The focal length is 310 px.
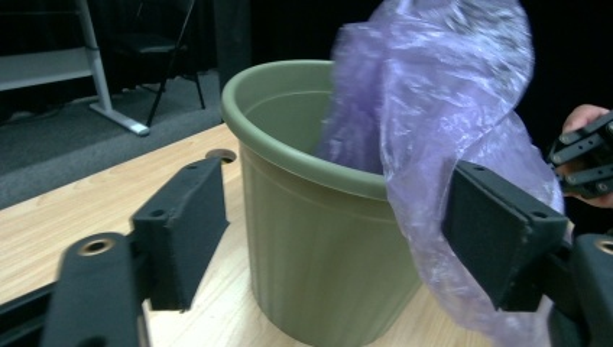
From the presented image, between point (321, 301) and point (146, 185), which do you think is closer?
point (321, 301)

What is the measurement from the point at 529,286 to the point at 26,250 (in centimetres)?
42.0

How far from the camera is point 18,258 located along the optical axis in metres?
0.309

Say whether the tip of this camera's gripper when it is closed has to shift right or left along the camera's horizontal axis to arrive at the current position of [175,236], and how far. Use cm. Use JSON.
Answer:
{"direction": "left", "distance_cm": 3.9}

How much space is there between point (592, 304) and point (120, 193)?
0.459 m

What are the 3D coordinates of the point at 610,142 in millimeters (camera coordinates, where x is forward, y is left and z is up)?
(261, -255, 26)

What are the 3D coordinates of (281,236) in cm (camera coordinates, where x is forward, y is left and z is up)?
(21.7, 1.7, -4.3)

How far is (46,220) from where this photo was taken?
352 mm

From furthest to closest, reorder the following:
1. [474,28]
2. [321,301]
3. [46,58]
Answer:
[46,58] → [321,301] → [474,28]

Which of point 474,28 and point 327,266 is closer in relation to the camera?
point 474,28

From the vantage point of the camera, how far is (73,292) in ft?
0.172

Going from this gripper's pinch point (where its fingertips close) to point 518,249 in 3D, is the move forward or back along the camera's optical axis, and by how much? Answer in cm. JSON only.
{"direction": "back", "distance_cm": 4.4}

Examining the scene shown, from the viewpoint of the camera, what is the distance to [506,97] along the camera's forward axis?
4.52 inches

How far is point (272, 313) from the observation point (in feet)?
0.919

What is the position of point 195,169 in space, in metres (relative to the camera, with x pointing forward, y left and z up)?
(0.095, 0.033, 0.001)

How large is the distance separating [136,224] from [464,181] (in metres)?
0.085

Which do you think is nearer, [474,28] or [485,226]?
[485,226]

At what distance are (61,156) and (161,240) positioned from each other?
182.4 centimetres

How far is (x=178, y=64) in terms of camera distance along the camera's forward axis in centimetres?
206.6

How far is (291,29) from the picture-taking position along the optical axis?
4.302 feet

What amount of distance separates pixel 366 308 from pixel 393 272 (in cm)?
4.6

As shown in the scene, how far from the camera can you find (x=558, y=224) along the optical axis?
0.067m

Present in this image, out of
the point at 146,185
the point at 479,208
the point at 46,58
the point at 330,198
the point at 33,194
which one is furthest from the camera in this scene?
the point at 46,58

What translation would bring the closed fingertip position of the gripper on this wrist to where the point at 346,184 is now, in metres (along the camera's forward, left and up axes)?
(0.040, -0.010, 0.002)

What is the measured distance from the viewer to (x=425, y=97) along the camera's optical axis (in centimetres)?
11.3

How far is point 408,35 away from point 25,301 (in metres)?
0.145

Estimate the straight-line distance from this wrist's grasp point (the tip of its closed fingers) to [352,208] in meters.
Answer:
0.063
